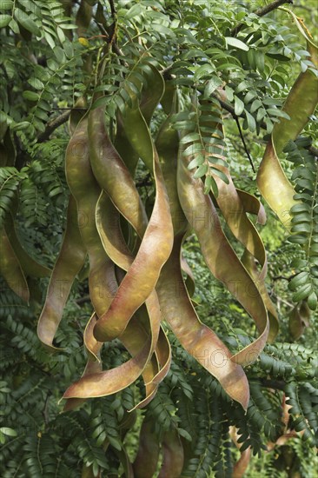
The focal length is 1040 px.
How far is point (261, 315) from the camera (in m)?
0.925
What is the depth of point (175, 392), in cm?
126.3
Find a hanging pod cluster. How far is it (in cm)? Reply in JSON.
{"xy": [150, 253], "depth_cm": 87.0}
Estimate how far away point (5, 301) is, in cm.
130.9
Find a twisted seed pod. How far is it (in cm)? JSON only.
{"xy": [102, 279], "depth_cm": 93.7}
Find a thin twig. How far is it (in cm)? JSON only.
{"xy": [243, 142], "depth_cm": 98.4}
